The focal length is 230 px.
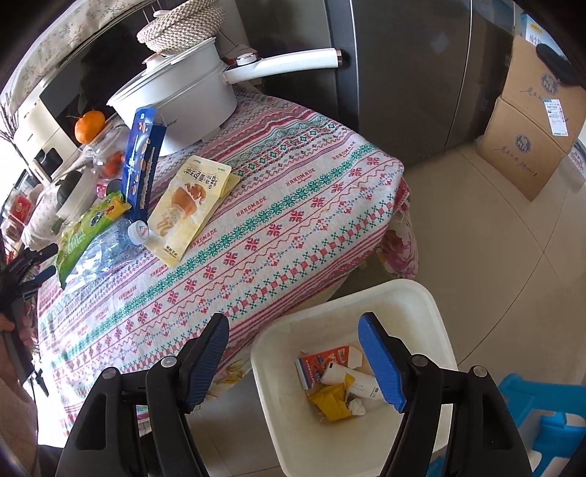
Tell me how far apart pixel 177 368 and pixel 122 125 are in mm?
542

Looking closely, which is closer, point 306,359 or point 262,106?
point 262,106

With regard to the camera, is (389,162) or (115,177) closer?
(389,162)

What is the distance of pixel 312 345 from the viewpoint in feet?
1.45

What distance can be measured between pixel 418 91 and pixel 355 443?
29.30 inches

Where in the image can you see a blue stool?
[541,421]

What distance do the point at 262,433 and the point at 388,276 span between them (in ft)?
1.54

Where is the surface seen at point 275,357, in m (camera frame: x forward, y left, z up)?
(0.280, 0.024, -0.132)

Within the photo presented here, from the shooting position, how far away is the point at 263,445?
391 mm

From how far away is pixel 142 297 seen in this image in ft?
0.80

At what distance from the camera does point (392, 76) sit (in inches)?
11.85

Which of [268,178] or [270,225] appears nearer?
[270,225]

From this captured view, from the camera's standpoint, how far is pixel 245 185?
28.1 cm

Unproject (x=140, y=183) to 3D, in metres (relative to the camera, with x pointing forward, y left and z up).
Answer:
(0.254, 0.219, 0.106)

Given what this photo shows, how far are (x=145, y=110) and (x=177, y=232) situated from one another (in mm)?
198

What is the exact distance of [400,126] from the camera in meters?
0.42

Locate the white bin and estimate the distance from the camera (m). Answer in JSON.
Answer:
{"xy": [348, 432], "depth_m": 0.330}

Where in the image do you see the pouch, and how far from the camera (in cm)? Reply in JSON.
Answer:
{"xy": [190, 205], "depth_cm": 27.6}

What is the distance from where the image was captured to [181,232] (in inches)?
10.37

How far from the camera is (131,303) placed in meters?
0.24

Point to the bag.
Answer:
[87,228]
